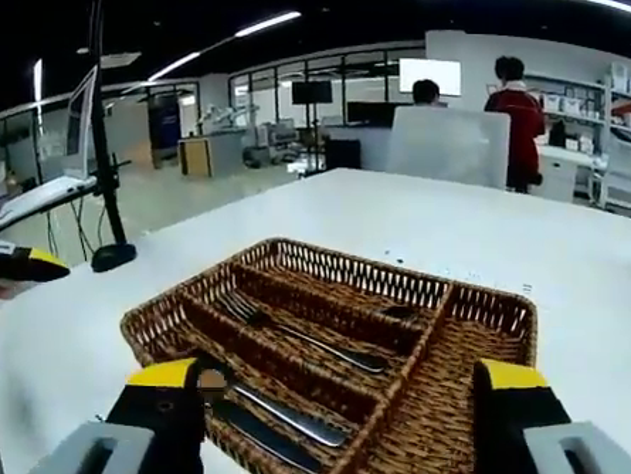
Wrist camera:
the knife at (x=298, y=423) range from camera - 203 mm.
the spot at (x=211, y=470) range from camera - 165 mm.
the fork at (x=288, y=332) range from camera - 309 mm.
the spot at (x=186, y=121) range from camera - 5417 mm.
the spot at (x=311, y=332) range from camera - 306 mm.
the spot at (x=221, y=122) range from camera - 5297 mm.
